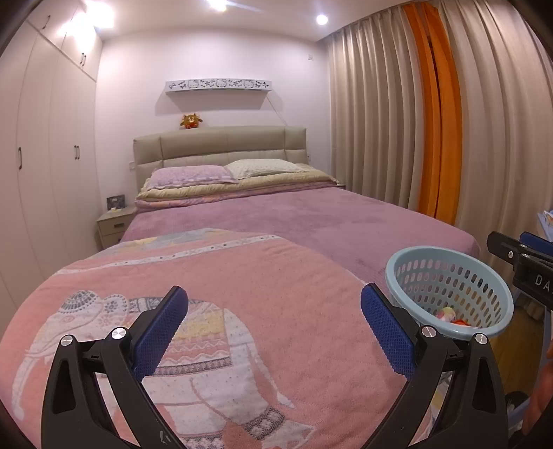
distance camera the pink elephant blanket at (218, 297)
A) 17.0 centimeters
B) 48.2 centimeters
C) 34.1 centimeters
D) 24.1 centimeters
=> D
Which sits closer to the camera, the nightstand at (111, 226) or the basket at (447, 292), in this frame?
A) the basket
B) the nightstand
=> A
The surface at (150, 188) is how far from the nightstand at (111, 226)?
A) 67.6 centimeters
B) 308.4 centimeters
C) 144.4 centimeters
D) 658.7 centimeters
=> A
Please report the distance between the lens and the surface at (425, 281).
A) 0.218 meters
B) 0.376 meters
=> B
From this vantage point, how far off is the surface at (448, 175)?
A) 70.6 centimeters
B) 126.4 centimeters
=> B
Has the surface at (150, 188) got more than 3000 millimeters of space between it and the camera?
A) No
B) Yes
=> A
